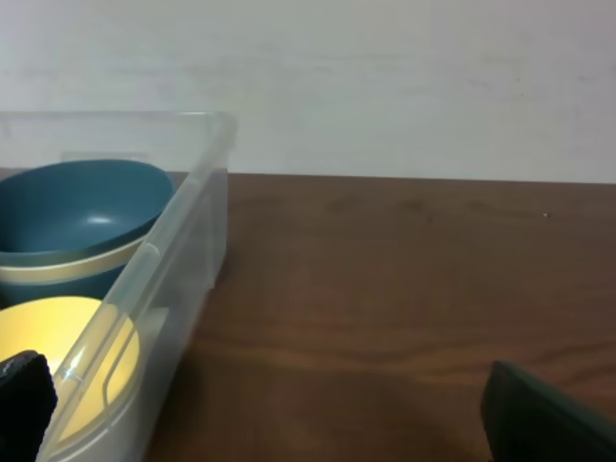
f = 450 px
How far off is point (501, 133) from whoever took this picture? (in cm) It's 56.4 cm away.
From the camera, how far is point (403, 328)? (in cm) About 35.8 cm.
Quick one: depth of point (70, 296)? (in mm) Somewhere near 272 mm.
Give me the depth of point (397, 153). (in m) Roughly 0.582 m.
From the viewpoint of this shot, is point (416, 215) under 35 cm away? No
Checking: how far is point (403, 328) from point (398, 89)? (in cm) It comes to 30.4 cm.
